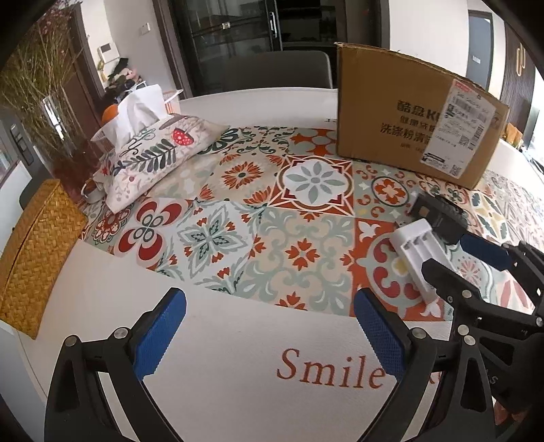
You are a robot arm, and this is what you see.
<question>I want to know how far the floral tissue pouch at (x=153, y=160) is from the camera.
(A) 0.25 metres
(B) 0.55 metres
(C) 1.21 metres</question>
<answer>A</answer>
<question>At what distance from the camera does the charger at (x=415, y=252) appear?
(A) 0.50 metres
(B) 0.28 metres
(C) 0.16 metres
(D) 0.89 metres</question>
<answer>C</answer>
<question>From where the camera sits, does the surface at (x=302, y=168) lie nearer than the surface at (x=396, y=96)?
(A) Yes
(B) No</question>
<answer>B</answer>
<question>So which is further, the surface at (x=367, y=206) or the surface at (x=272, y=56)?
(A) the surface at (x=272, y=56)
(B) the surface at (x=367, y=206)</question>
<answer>A</answer>
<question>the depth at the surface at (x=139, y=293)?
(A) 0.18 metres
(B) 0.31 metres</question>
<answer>A</answer>
